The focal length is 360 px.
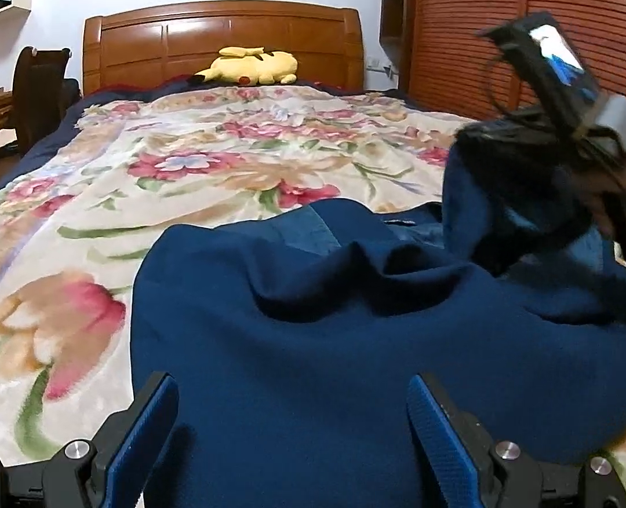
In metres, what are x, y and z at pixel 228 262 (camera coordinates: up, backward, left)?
(-0.005, -0.234, 0.056)

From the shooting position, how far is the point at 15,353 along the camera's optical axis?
18.7 cm

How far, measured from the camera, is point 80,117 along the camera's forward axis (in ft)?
3.552

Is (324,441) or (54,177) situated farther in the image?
(54,177)

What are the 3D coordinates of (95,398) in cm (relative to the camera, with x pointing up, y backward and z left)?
(-8.5, -17.2, 13.0)

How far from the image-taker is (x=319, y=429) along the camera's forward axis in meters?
0.129

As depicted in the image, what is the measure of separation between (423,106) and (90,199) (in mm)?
1404

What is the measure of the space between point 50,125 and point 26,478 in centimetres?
138.8

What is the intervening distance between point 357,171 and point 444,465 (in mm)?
512

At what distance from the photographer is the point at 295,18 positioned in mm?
1535

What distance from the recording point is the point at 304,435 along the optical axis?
126mm

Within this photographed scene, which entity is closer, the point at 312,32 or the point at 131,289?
the point at 131,289

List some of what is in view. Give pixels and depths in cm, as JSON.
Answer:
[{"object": "blanket", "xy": [197, 187], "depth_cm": 46.8}, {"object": "headboard", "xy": [220, 36], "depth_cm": 145.0}]

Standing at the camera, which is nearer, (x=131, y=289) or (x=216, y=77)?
(x=131, y=289)

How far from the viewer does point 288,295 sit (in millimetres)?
195

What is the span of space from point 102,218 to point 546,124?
45.2 centimetres

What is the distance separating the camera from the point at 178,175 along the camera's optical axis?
1.675ft

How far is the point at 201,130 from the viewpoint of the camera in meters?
0.818
